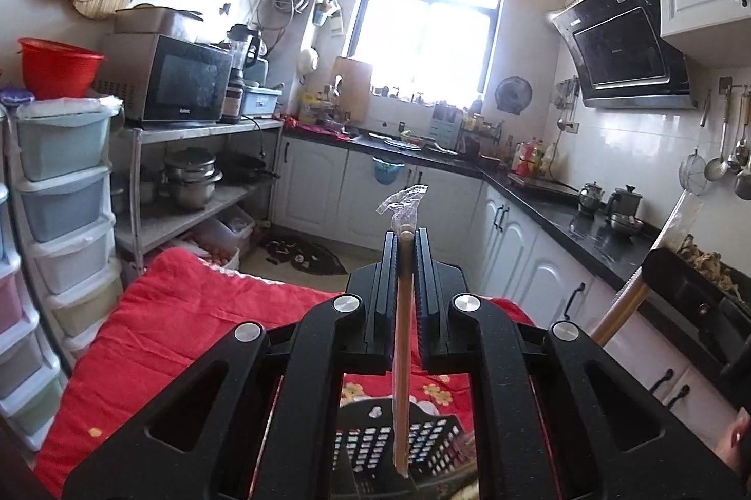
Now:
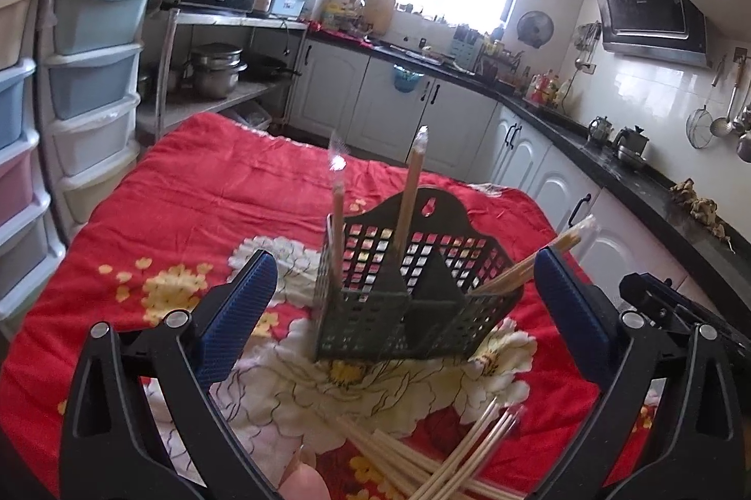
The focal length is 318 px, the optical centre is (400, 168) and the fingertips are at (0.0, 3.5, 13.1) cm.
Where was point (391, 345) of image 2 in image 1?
out of view
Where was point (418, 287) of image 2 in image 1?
[374, 479]
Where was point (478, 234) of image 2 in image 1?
[435, 417]
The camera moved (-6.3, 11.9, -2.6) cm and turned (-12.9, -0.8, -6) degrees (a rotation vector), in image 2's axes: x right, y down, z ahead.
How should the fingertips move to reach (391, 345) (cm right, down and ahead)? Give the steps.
In image 1: out of view, so can't triangulate
Depth by eye ≈ 25.5 cm
Right of the camera ≈ -0.8 cm
Down from the camera ≈ 15.9 cm
Offset = (right, down, depth) − fingertips = (-0.8, 15.9, 25.5) − (0.0, 3.5, 13.1) = (-0.8, 12.4, 12.4) cm
Between the fingers? no
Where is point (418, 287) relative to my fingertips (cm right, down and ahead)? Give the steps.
In image 1: (374, 479)
Lens distortion: too large to triangulate
Depth by eye ≈ 30.4 cm
Right of the camera ≈ 1.8 cm
Down from the camera ≈ 11.9 cm
Offset = (right, down, depth) − fingertips = (1.8, 11.9, 30.4) − (0.0, 3.5, 13.1) = (1.8, 8.4, 17.3) cm
Between the fingers? no
